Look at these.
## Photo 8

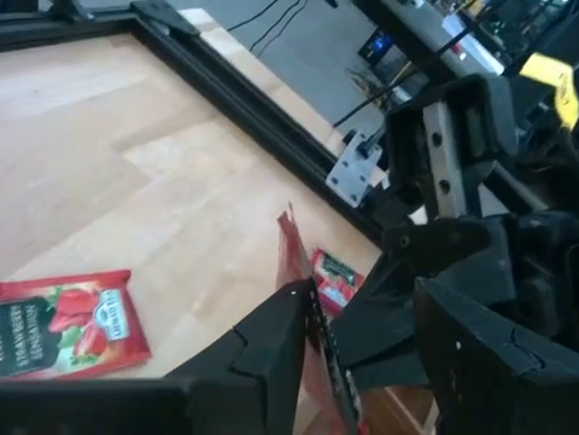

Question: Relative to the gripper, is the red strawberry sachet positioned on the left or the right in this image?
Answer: left

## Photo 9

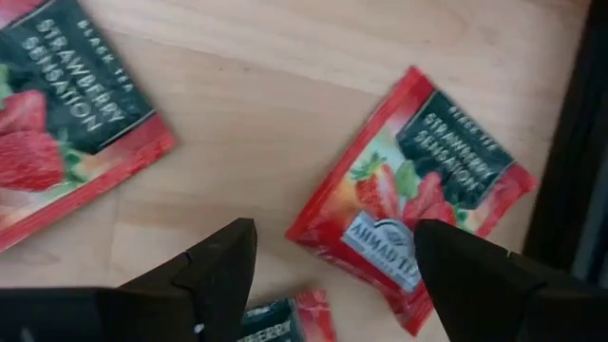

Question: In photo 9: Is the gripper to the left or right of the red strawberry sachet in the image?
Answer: left

